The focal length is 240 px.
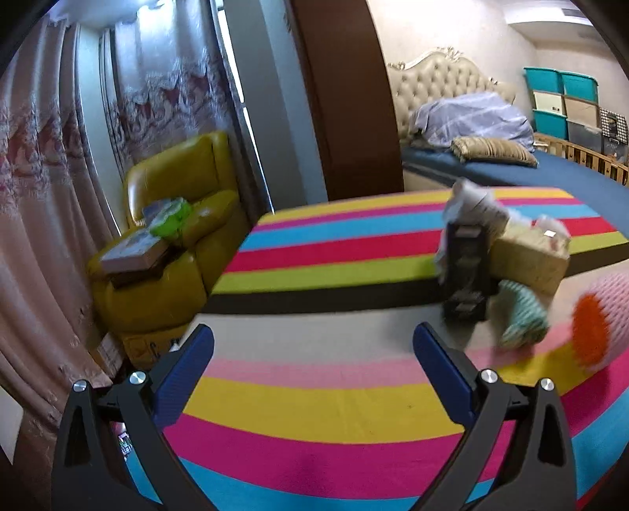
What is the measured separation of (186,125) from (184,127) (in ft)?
0.07

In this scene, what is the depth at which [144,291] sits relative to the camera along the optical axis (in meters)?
0.84

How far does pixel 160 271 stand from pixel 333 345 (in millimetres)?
979

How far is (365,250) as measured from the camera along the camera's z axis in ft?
1.08

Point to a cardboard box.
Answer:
(531, 256)

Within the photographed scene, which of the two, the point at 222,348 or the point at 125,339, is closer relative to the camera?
the point at 222,348

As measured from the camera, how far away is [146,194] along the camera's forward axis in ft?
4.19

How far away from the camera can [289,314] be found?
0.839 ft

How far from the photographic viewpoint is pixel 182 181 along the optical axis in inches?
51.14

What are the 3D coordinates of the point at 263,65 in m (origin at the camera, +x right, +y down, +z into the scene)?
(-0.317, -1.189, 1.122)

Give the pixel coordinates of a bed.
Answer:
(517, 175)

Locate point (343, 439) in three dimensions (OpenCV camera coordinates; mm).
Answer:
(19, 126, 133)

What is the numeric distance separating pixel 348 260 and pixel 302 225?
0.510 ft

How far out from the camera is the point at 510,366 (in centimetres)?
13.4

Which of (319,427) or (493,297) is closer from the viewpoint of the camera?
(319,427)

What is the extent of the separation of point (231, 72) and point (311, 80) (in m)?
1.12

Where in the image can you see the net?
(606, 318)

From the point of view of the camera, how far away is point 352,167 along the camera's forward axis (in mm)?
735

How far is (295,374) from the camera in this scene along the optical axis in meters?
0.19

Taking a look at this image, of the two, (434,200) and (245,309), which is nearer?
(245,309)

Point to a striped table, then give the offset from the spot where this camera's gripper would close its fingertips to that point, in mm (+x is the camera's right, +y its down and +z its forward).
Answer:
(315, 397), offset (0, 74, 37)

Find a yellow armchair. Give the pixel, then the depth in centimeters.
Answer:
[173,236], 100.1 centimeters
